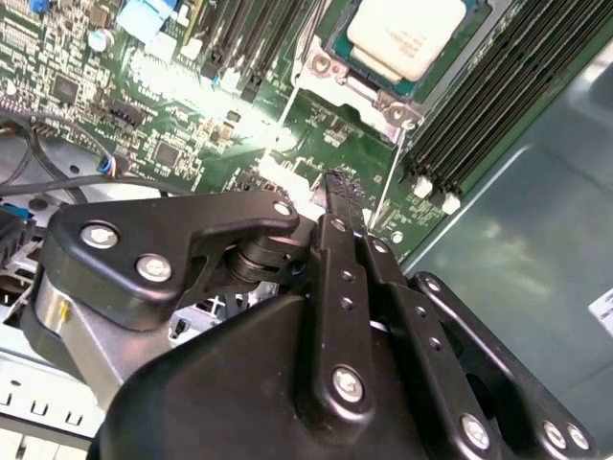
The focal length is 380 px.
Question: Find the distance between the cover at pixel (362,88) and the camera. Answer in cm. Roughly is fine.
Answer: 19 cm

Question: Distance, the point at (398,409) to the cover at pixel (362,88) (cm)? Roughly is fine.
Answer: 16 cm

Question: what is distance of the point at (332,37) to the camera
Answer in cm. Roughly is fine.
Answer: 18 cm

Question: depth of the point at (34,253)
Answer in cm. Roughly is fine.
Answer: 22 cm

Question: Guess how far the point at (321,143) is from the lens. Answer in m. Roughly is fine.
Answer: 0.21 m

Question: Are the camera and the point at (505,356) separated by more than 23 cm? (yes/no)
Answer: No

